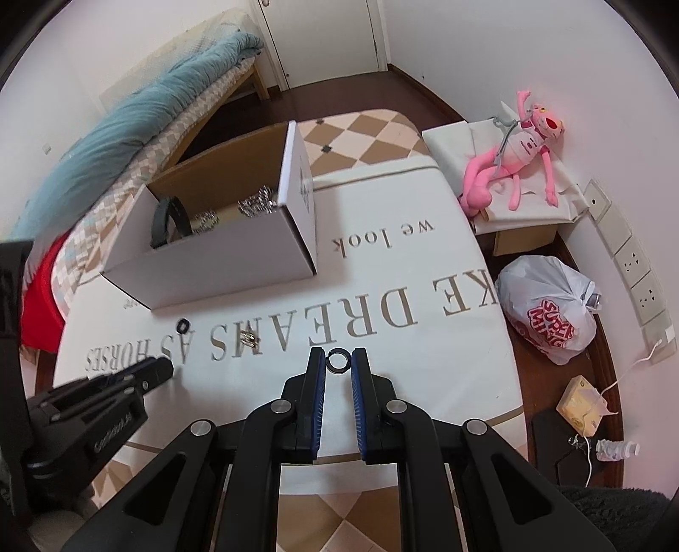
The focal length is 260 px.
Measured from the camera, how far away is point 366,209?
21.8 centimetres

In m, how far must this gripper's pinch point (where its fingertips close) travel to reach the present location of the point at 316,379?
0.040

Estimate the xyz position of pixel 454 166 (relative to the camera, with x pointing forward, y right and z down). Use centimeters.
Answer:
(58.2, 30.6, -32.0)

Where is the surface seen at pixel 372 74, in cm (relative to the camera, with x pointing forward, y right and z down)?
(165.3, 29.8, -182.1)

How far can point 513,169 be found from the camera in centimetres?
53.0

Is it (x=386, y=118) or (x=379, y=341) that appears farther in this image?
(x=386, y=118)

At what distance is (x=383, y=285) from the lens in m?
0.179

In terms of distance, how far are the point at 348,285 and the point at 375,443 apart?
129mm

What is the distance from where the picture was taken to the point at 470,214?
1.627 feet

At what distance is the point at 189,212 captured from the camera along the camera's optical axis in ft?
0.841

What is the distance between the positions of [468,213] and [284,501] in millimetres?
573

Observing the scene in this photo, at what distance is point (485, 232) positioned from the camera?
497 mm

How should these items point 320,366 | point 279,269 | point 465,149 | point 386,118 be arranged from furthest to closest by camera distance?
point 465,149, point 386,118, point 279,269, point 320,366

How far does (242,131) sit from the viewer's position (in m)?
1.418

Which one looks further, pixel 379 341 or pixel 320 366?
pixel 379 341

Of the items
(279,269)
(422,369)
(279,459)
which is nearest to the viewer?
(279,459)

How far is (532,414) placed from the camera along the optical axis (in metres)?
0.440

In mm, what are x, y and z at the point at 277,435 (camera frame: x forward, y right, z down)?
(66, -17, 42)

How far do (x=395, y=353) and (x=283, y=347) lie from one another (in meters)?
0.074

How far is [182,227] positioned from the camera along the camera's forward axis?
8.83 inches

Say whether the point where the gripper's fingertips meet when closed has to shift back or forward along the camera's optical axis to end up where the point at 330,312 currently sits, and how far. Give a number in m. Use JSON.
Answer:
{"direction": "forward", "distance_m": 0.048}

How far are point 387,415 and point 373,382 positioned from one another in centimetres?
1.8

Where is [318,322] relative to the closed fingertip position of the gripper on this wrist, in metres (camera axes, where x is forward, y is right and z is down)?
(0.046, -0.014, -0.014)

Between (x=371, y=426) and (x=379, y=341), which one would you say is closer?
(x=371, y=426)

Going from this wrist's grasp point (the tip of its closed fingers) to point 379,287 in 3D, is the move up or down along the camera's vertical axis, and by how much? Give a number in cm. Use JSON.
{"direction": "up", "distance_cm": 3.7}

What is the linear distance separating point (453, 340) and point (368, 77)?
2.271 m

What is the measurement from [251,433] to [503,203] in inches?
25.14
